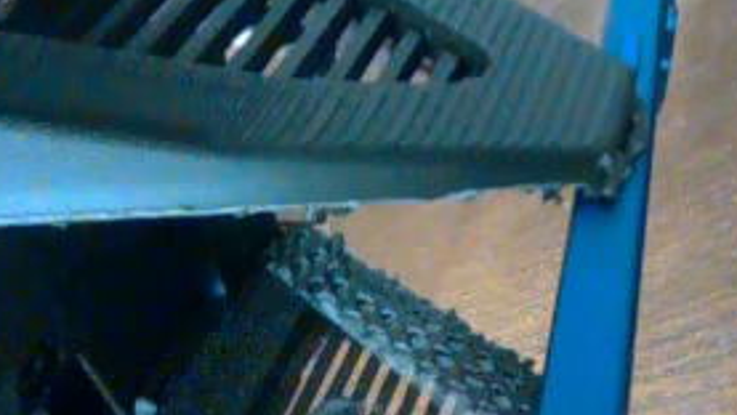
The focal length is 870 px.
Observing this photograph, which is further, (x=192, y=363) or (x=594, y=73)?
(x=192, y=363)

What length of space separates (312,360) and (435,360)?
0.022m

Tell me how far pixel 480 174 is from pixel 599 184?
1.2cm

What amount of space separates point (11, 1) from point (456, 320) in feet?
0.333

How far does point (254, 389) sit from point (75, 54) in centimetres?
8.8

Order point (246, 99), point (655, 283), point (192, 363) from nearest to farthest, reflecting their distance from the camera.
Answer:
point (246, 99) < point (192, 363) < point (655, 283)

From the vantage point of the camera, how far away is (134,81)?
8.3 cm

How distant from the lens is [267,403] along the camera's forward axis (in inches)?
6.24

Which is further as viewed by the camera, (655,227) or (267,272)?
(655,227)

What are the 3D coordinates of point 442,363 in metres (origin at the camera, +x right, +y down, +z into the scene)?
(0.014, 0.028, 0.158)

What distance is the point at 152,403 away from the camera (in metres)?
0.160

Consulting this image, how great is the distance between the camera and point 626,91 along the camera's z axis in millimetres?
87

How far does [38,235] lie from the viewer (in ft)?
0.431

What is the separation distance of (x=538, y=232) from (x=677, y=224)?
0.083m

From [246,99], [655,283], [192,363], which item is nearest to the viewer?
[246,99]

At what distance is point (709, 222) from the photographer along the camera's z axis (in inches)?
9.11

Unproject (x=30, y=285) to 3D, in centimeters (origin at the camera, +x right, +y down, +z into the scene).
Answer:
(-4.5, 1.0, 13.2)

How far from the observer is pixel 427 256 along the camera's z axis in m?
0.424

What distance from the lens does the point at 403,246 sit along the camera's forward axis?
0.458 m

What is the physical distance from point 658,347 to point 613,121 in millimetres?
180

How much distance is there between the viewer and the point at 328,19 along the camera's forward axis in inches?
3.73

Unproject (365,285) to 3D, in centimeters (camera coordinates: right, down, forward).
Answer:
(0.0, 1.5, 17.1)
